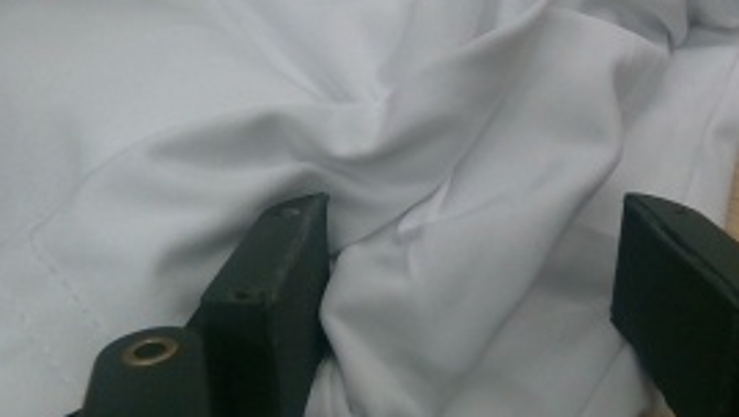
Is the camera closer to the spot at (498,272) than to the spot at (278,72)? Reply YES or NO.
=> YES
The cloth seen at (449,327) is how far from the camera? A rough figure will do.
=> 85 millimetres
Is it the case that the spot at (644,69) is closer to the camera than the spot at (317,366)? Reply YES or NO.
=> NO
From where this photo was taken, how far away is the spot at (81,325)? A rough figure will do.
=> 96 millimetres
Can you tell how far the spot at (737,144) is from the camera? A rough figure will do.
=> 108 millimetres
